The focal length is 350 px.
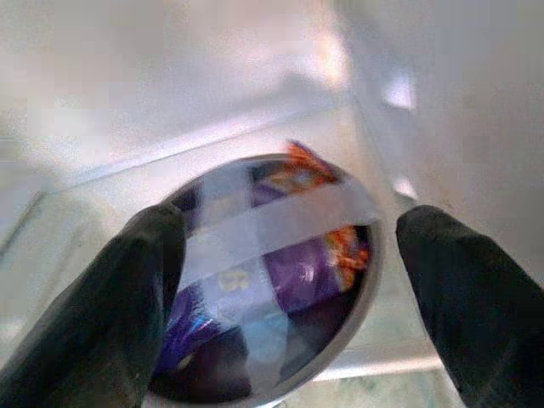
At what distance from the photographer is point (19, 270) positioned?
35.5cm

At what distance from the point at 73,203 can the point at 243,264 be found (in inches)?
13.82

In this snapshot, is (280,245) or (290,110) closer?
(280,245)

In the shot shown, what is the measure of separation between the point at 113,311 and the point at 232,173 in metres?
0.177

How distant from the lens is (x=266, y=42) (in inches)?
11.80

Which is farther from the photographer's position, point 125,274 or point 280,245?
point 280,245

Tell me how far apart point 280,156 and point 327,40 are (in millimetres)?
141

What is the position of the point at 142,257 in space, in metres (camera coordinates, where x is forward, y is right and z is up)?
(0.069, -0.026, -0.012)

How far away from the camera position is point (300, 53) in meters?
0.307

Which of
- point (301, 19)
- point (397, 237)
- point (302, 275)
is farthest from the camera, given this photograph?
point (301, 19)

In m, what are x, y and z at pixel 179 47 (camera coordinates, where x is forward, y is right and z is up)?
(0.300, -0.080, 0.133)

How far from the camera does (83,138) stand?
1.195 feet

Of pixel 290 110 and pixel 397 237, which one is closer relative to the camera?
pixel 397 237

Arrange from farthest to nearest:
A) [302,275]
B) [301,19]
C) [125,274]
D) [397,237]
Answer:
[301,19]
[302,275]
[397,237]
[125,274]

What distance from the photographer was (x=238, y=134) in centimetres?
36.4

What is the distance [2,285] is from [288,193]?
1.050 ft

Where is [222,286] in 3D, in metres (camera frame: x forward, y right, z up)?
(0.166, -0.024, -0.042)

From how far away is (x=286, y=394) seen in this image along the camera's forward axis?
150 mm

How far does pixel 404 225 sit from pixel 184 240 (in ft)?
0.204

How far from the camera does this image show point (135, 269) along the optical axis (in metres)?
0.066

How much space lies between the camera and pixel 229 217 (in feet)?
0.648

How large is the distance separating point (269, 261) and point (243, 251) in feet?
0.052

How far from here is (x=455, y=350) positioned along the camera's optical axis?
0.074 m
